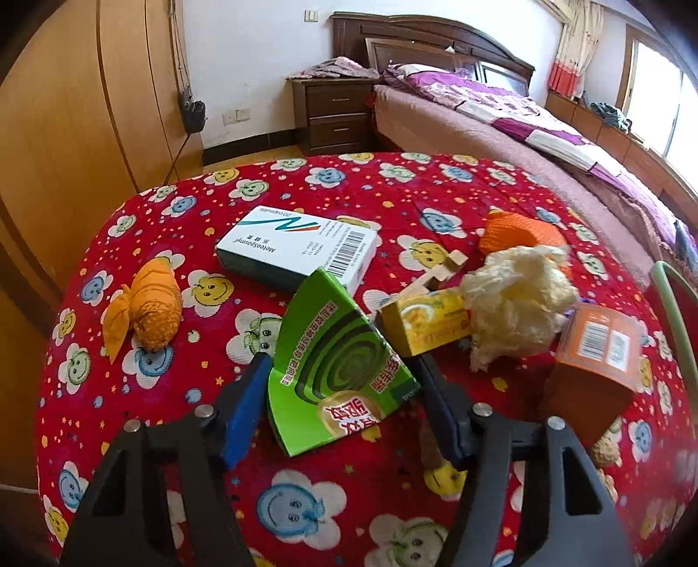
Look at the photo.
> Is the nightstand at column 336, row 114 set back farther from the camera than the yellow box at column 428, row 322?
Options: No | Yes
Yes
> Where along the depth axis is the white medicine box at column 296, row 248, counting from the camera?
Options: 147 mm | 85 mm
147 mm
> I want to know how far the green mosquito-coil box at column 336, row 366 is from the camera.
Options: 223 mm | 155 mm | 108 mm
108 mm
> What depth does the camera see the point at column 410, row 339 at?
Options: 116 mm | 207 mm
116 mm
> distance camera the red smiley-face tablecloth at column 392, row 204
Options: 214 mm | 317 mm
214 mm
